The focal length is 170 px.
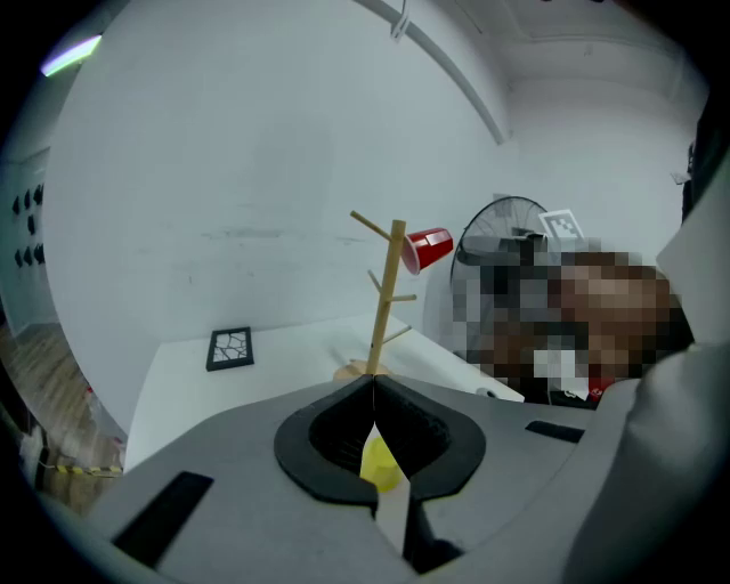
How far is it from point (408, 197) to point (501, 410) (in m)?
0.740

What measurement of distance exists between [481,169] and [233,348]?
159.7 centimetres

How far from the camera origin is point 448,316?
1.233 m

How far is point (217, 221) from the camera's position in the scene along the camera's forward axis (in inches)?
12.78

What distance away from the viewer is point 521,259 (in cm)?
19.1

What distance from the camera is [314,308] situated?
56.6cm

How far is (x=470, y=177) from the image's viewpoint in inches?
33.85

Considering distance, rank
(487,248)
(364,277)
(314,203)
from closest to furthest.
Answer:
1. (487,248)
2. (314,203)
3. (364,277)

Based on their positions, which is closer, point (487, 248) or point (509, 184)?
point (487, 248)

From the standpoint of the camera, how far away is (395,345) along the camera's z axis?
528 millimetres

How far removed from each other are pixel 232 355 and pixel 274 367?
11.3cm

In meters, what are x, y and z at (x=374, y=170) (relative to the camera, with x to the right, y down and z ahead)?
(0.019, -0.414, 0.520)

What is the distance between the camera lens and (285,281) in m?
0.481

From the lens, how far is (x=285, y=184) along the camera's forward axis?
0.390 m

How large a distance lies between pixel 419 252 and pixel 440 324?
3.558ft

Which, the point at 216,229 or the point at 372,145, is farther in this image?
the point at 372,145

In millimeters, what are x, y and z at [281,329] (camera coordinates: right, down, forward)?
(-278, 120, 505)
